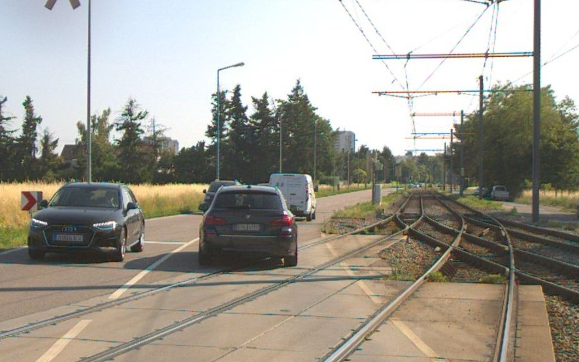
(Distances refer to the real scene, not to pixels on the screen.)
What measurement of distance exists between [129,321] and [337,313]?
8.26ft

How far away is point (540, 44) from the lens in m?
49.9

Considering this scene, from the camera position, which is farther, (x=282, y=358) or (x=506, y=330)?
(x=506, y=330)

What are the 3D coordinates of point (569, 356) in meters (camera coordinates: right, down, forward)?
(2.53, 1.51, 9.70)

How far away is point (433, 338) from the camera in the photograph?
1059 cm

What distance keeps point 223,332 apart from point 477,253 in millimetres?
16654

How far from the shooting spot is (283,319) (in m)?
11.8

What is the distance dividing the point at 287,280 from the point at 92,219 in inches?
197

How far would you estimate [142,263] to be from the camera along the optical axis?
1947 cm

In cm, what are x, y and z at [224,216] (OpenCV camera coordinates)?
(-116, 61, 1870)

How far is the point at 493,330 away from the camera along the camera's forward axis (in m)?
11.3

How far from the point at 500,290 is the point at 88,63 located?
23.7m

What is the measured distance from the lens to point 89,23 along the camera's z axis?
36297 mm

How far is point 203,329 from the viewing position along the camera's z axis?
11179mm

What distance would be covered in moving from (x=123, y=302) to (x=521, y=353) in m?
5.62

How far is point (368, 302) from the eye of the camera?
1377 cm

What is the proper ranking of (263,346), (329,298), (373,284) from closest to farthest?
(263,346) → (329,298) → (373,284)

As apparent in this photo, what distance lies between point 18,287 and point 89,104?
72.7 ft

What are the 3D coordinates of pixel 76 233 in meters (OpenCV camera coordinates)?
(-4.06, 0.96, 20.02)

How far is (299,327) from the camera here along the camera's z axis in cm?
1133

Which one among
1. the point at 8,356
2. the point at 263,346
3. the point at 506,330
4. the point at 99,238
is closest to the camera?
the point at 8,356

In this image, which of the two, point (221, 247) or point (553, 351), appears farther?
point (221, 247)

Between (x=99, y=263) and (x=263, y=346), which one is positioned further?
(x=99, y=263)
